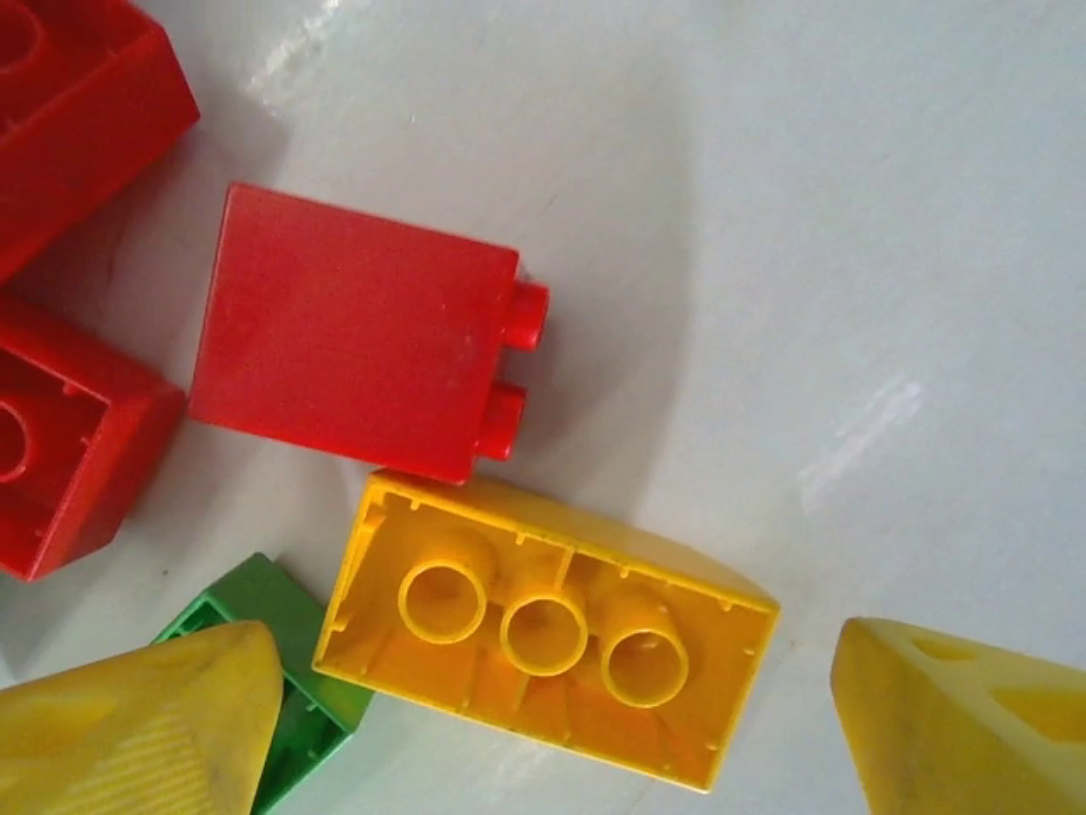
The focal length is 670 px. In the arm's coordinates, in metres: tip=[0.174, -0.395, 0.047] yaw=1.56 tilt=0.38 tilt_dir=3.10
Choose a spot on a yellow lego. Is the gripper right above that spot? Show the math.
Yellow lego: at (503, 607)
Spot straight below the gripper: (554, 637)
Offset right in the image: about -0.008 m
Offset up in the image: about 0.004 m
Image right, in the arm's axes = (cos(yaw), sin(yaw)) = (cos(1.56), sin(1.56)) = (0.011, 1.000)
Image up, in the arm's axes = (-sin(yaw), cos(yaw)) = (-1.000, 0.011)
Move = offset right * image right + offset up * image up = -0.008 * (0.011, 1.000) + 0.004 * (-1.000, 0.011) = (-0.004, -0.008) m
Target = tip + move = (0.174, -0.395) + (-0.004, -0.008) = (0.170, -0.403) m
Distance to move = sqrt((-0.004)^2 + (-0.008)^2) = 0.009 m
Lined up (within 0.02 m)? 0.009 < 0.02, so yes
